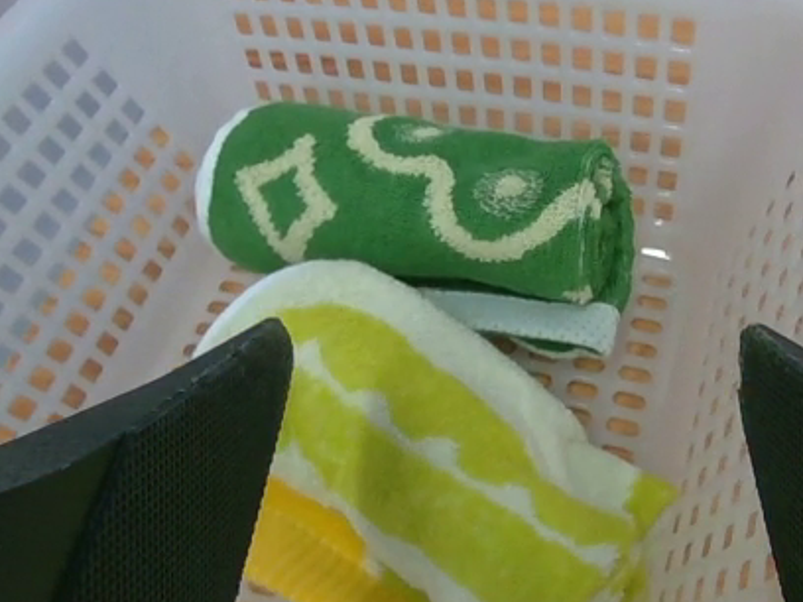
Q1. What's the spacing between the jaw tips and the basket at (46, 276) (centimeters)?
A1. Estimated at 18.7 cm.

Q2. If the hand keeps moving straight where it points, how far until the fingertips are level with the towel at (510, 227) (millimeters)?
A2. 67 mm.

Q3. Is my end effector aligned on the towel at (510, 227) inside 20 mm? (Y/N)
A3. N

